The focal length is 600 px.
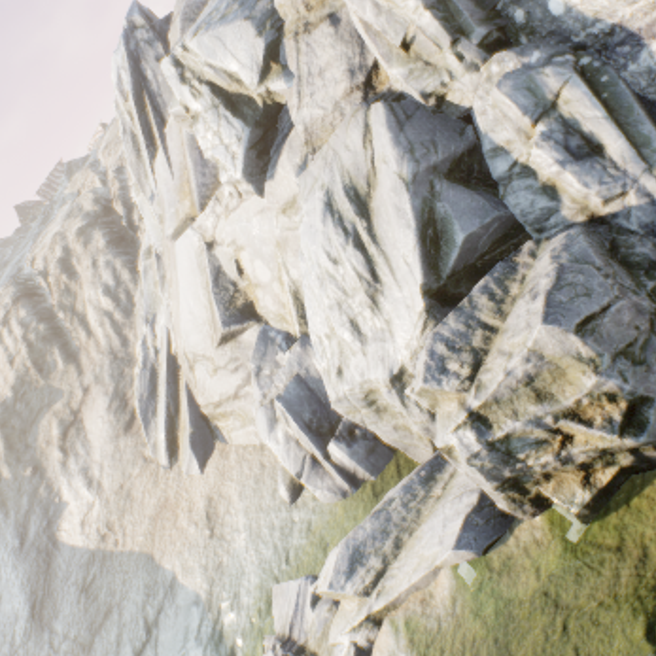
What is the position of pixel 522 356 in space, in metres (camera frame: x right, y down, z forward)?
(2.28, 0.29, 7.38)

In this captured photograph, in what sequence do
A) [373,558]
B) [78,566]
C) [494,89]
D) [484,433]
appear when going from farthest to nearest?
[78,566] > [373,558] > [494,89] > [484,433]

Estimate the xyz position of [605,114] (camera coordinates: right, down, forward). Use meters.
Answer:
(3.82, -2.98, 8.34)

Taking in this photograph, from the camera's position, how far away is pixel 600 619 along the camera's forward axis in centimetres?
705

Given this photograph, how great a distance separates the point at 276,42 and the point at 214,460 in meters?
13.1

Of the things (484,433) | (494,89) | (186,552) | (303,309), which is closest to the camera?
(484,433)

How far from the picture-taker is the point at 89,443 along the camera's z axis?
89.9 feet

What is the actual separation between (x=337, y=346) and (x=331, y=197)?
3123 millimetres

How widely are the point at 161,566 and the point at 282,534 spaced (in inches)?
250

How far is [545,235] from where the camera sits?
9484 millimetres

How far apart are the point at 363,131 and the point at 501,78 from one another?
3.60 metres

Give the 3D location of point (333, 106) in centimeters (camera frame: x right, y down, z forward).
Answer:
(10, -488, 1284)

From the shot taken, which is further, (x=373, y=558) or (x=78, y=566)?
(x=78, y=566)

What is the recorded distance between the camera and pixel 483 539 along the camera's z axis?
9.37 metres

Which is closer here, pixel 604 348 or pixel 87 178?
pixel 604 348

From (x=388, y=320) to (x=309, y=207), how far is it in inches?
151

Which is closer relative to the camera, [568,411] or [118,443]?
[568,411]

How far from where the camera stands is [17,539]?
89.0 ft

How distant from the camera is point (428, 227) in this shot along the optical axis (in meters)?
10.0

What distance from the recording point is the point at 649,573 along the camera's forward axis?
692cm

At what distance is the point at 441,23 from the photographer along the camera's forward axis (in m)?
9.45

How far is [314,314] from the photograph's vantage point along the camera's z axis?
43.0ft

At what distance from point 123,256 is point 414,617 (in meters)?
26.8
